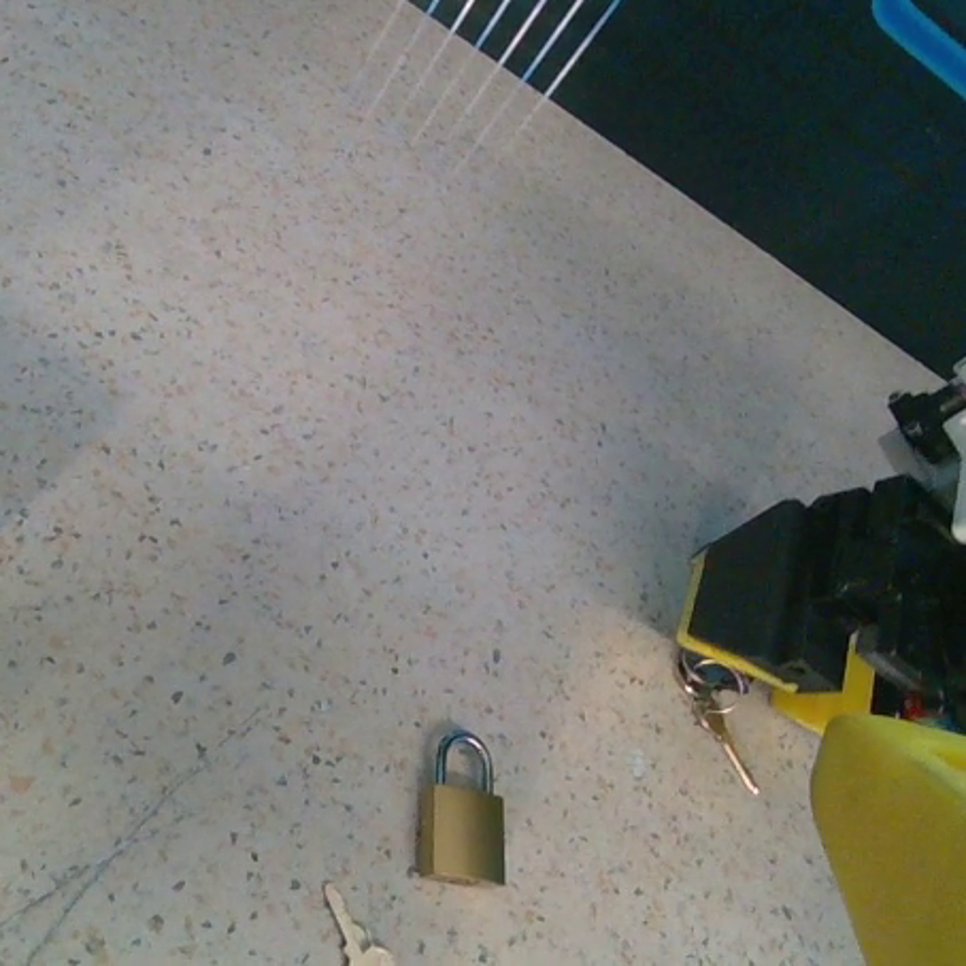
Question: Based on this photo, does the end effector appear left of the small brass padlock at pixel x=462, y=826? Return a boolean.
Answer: true

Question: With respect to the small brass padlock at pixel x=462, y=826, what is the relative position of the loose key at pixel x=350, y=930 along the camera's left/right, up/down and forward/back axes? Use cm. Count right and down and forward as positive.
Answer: -3.1, 1.8, -2.0

